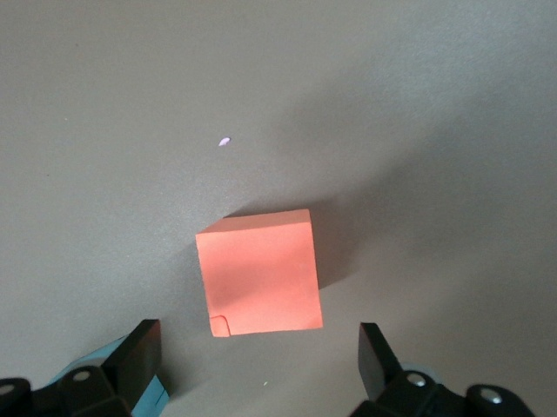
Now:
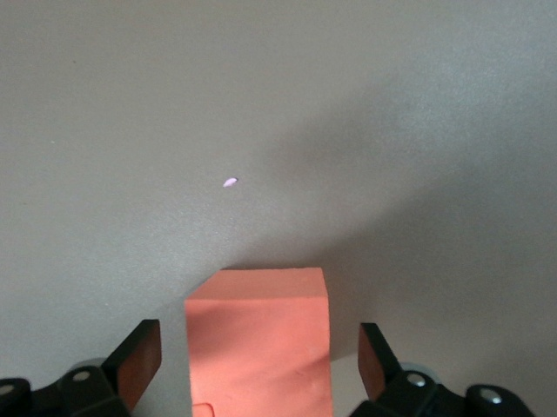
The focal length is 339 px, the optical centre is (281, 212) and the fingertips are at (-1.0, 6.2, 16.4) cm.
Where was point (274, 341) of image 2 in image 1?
[270, 260]
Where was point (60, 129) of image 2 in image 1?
[71, 107]
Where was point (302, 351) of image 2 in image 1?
[293, 266]
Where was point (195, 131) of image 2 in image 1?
[190, 99]
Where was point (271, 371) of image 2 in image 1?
[269, 284]
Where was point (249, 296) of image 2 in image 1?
[248, 228]
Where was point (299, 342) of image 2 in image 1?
[290, 259]
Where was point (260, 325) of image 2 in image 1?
[258, 249]
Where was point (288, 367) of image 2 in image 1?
[282, 279]
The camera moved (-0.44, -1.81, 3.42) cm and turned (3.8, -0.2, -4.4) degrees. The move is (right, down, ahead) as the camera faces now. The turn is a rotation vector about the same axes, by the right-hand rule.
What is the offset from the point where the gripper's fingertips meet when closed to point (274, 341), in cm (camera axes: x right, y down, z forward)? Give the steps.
Same point in image 1: (270, 260)
Lens distortion: small
Corrected for the turn = (270, 260) rotated by (-3.8, 0.2, 4.4) degrees = (267, 282)
Parallax in y = 282 - 341 = -59 px
Pixels from centre = 282 - 212 = 70 px
Depth = (focal length · move down - pixels from centre · move ahead) / parallax = (339 · (-1.81) - 70 · 3.42) / (-59) = (-613.59 - 239.4) / (-59) = -852.99 / (-59) = 14.5 cm
Right of the camera = (x - centre x) · depth / focal length = (274 - 281) · 14.5 / 339 = -0.3 cm
Down from the camera = (y - centre y) · depth / focal length = (341 - 212) · 14.5 / 339 = 5.5 cm
From the fingertips = (right, down, depth) - fingertips = (-0.3, 5.5, 14.5) - (-1.0, 6.2, 16.4) = (0.7, -0.7, -1.9) cm
Between the fingers? yes
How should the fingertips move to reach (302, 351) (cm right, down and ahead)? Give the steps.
Same point in image 1: (293, 266)
Lens distortion: small
Corrected for the turn = (293, 266) rotated by (-3.8, 0.2, 4.4) degrees = (289, 290)
Parallax in y = 290 - 351 = -61 px
Pixels from centre = 290 - 212 = 78 px
Depth = (focal length · move down - pixels from centre · move ahead) / parallax = (339 · (-1.81) - 78 · 3.42) / (-61) = (-613.59 - 266.76) / (-61) = -880.35 / (-61) = 14.4 cm
Right of the camera = (x - centre x) · depth / focal length = (302 - 281) · 14.4 / 339 = 0.9 cm
Down from the camera = (y - centre y) · depth / focal length = (351 - 212) · 14.4 / 339 = 5.9 cm
From the fingertips = (right, down, depth) - fingertips = (0.9, 5.9, 14.4) - (-1.0, 6.2, 16.4) = (1.9, -0.3, -2.0) cm
Between the fingers? yes
